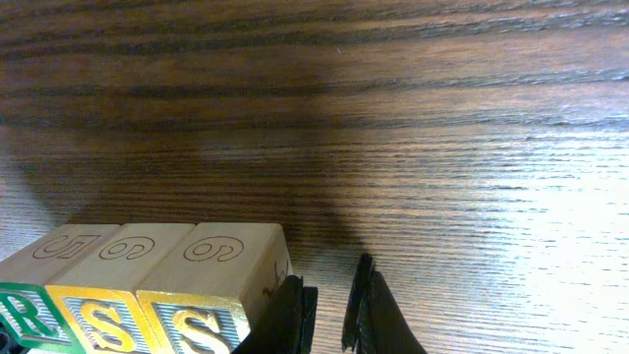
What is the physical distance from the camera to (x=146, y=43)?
8.3 cm

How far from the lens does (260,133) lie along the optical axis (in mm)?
87

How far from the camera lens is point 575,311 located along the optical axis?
0.088m

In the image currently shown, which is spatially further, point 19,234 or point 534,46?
point 19,234

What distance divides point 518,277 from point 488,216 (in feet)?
0.072

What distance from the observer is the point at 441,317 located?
0.328 ft

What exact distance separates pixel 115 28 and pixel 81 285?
2.76 inches

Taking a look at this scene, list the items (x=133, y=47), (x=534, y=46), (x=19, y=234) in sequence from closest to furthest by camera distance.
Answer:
(x=534, y=46)
(x=133, y=47)
(x=19, y=234)

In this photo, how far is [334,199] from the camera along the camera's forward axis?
9.0 cm

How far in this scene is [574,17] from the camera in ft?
0.201

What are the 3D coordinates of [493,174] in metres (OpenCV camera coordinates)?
(0.044, 0.000, 0.077)

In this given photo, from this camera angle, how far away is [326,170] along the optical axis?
0.087 meters

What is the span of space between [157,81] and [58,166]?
56mm

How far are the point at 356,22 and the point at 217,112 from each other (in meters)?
0.043

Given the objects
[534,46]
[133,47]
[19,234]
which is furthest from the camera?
[19,234]

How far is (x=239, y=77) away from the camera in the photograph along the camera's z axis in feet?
0.267

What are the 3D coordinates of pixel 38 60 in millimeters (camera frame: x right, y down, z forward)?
(-81, -34, 93)

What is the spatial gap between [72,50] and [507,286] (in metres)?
0.140

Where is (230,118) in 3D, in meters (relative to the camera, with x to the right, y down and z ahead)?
(-0.022, -0.016, 0.087)

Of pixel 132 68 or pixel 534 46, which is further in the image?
pixel 132 68

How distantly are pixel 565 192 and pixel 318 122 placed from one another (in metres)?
0.061

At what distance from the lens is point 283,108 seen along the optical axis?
0.270ft

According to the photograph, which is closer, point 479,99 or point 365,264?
point 479,99
